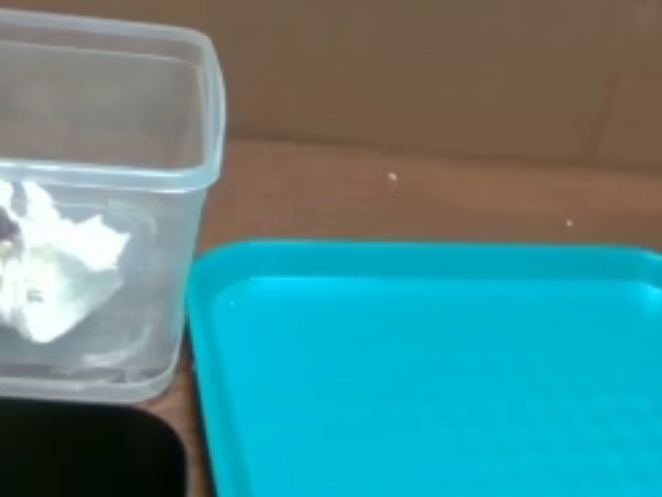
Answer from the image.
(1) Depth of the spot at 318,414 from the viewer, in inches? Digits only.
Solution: 14.6
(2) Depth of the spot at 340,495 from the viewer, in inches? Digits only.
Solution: 13.1
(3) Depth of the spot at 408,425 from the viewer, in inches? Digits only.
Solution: 14.8
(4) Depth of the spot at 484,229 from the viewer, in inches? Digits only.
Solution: 21.8
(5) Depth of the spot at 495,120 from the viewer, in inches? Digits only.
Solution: 25.1
